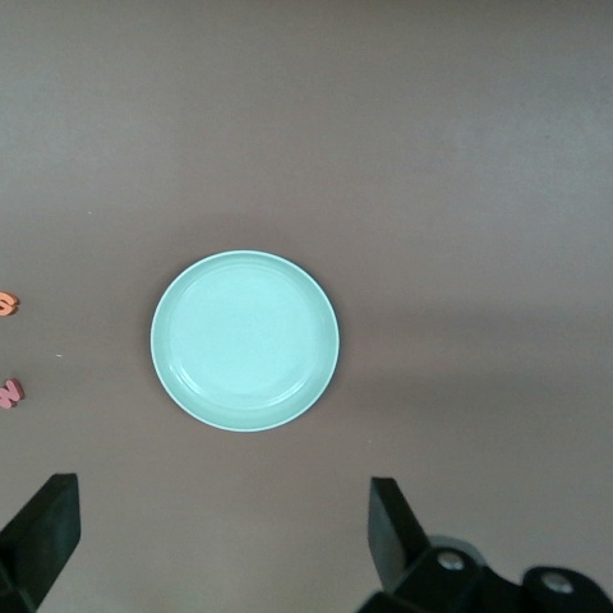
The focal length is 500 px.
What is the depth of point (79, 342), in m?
0.548
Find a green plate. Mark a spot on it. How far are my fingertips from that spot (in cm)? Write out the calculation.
Where the fingertips would meet: pixel (228, 488), depth ≈ 16.4 cm
Green plate: pixel (247, 340), depth ≈ 54.0 cm
Forward = object depth - fingertip depth = 54.0 - 16.4 = 37.6 cm
Right of the fingertips ≈ -0.5 cm
Down from the fingertips ≈ -2.5 cm
Distance = sqrt(forward^2 + right^2 + down^2) = sqrt(37.6^2 + (-0.5)^2 + (-2.5)^2) = 37.7 cm
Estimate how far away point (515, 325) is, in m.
0.540
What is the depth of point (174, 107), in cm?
49.6
